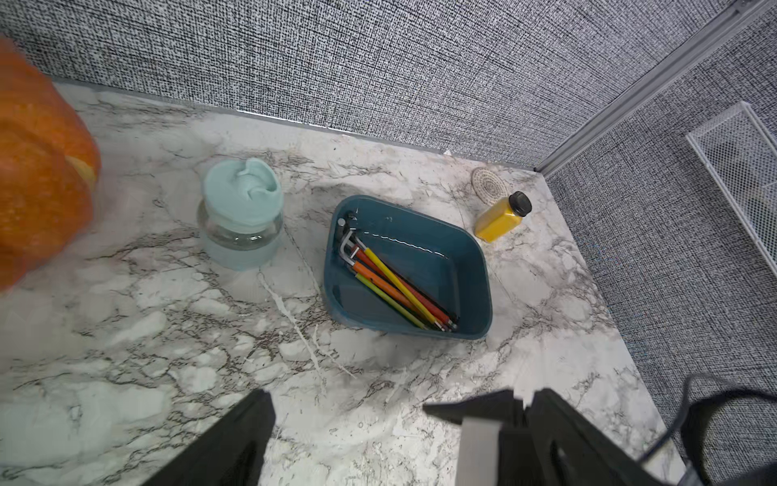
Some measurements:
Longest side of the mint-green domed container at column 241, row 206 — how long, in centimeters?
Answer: 11 centimeters
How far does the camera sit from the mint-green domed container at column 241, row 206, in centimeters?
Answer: 24 centimeters
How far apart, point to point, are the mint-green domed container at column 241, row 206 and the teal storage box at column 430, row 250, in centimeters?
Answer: 29 centimeters
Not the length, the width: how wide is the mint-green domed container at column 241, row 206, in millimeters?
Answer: 77 millimeters
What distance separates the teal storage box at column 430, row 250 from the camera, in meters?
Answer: 0.46 meters
